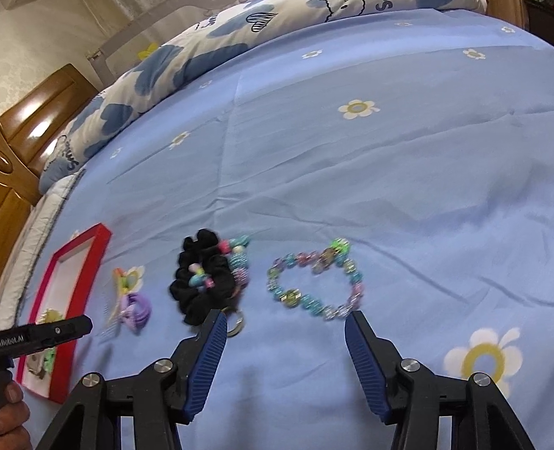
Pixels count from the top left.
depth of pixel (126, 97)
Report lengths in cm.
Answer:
73.3
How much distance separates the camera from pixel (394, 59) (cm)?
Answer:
35.3
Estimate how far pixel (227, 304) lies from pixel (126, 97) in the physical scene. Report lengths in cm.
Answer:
90.3
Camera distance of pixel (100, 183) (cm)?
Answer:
55.2
